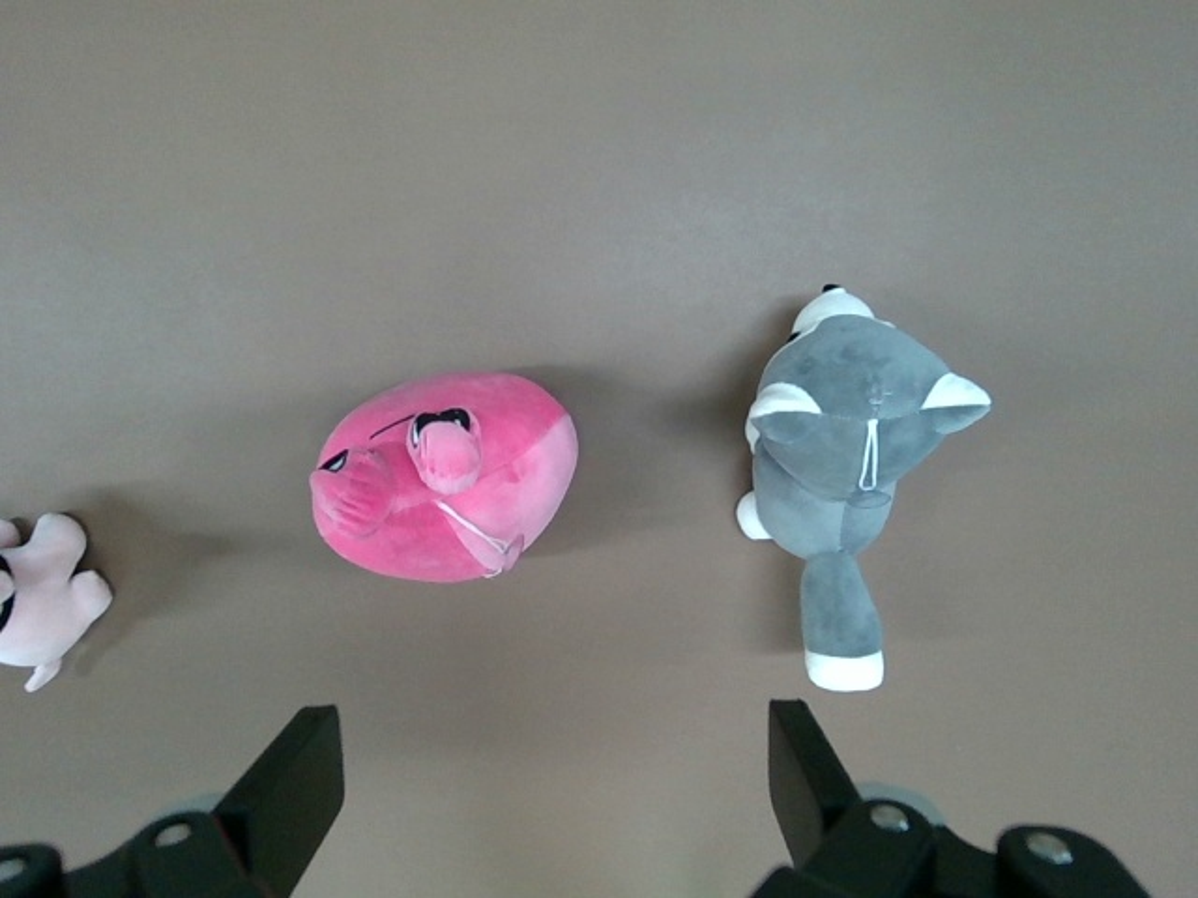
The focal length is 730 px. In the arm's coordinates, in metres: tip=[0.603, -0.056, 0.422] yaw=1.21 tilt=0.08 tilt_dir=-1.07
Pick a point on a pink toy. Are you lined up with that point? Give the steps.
Pink toy: at (442, 476)
Spot straight below the gripper: (612, 432)
Gap right in the picture ≈ -0.088 m
Gap up in the picture ≈ 0.005 m (as if seen from straight overhead; perspective puts the point's pixel below the landing spot)
Picture right, in the arm's axes = (cos(yaw), sin(yaw)) = (cos(1.21), sin(1.21)) = (0.353, 0.936)
Picture up, in the arm's axes = (-sin(yaw), cos(yaw)) = (-0.936, 0.353)
Move = gap right · picture right + gap up · picture up = -0.088 · (0.353, 0.936) + 0.005 · (-0.936, 0.353) = (-0.036, -0.081) m
Target = tip + move = (0.603, -0.056) + (-0.036, -0.081) = (0.567, -0.137) m
Distance to move = √((-0.036)² + (-0.081)²) = 0.089 m
Lined up (within 0.02 m)? 0.089 ≥ 0.02, so no
